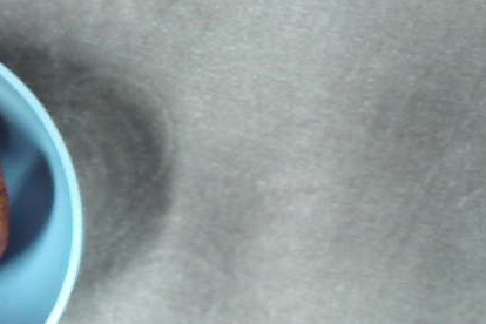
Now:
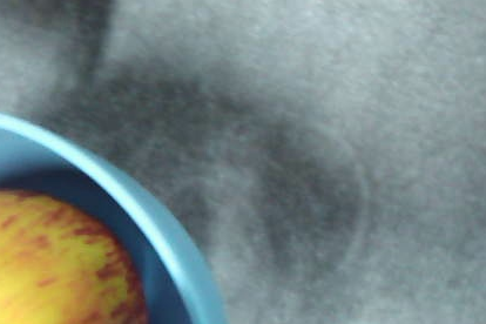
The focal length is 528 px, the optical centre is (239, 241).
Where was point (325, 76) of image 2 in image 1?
[139, 52]
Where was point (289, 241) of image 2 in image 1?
[118, 161]
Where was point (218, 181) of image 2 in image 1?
[64, 119]
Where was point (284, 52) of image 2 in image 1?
[110, 34]
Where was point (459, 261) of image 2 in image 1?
[229, 170]
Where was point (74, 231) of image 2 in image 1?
out of view
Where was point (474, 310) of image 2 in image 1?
[240, 201]
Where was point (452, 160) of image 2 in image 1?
[220, 107]
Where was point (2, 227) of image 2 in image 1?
out of view
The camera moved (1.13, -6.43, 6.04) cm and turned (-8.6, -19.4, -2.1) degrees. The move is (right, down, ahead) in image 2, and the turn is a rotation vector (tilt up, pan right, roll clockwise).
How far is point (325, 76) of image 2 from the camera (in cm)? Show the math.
In image 1: (139, 52)
Lens distortion: small
Without the rotation = (139, 52) rotated by (8.6, 19.4, 2.1) degrees = (328, -43)
Disparity in y = -43 - 76 = -119 px
Pixels from centre = -43 - 241 = -284 px
Depth = (focal length * move down - pixels from centre * move ahead) / disparity = (528 * (-6.43) - (-284) * 6.04) / (-119) = (-3395.04 - (-1715.36)) / (-119) = -1679.68 / (-119) = 14.1 cm
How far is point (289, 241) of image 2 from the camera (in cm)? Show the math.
In image 1: (118, 161)
Lens distortion: small
Without the rotation = (118, 161) rotated by (8.6, 19.4, 2.1) degrees = (303, 78)
Disparity in y = 78 - 241 = -163 px
Pixels from centre = 78 - 241 = -163 px
Depth = (focal length * move down - pixels from centre * move ahead) / disparity = (528 * (-6.43) - (-163) * 6.04) / (-163) = (-3395.04 - (-984.52)) / (-163) = -2410.52 / (-163) = 14.8 cm
